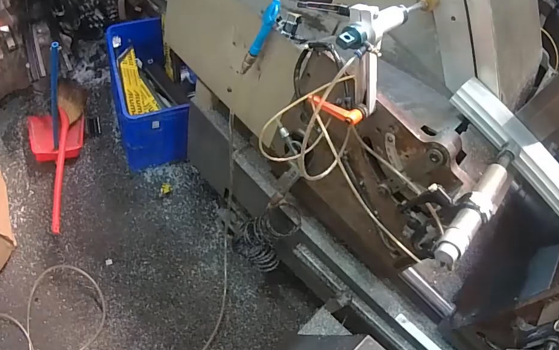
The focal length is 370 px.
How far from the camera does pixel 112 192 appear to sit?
1573 mm

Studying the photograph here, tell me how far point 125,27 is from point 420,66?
4.960 feet

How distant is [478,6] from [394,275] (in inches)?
28.26

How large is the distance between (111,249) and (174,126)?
583 millimetres

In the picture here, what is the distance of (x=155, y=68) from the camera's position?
5.911ft

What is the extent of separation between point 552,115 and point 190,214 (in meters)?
1.422

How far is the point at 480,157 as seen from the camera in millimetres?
628

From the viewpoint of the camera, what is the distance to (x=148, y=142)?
1545 mm

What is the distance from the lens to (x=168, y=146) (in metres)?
1.611

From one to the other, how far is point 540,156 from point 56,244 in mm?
1717

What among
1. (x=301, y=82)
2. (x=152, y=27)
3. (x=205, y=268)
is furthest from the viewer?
(x=152, y=27)

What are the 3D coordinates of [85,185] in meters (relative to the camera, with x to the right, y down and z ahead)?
(-0.915, 0.037, 1.563)

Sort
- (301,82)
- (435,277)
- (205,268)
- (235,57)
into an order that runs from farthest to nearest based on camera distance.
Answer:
(205,268) > (435,277) > (235,57) > (301,82)

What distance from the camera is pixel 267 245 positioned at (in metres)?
1.175

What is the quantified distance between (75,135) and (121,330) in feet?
3.081

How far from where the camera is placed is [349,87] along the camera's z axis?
0.628 m

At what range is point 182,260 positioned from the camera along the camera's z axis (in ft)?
4.921

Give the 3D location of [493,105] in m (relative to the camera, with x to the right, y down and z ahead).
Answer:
(0.427, -0.148, 0.652)

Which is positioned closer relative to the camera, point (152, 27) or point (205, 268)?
point (205, 268)

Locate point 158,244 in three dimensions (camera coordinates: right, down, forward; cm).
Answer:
(-52.2, 28.4, 150.6)

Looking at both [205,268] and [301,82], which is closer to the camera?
[301,82]

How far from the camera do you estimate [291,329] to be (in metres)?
1.445

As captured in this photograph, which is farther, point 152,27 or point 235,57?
point 152,27
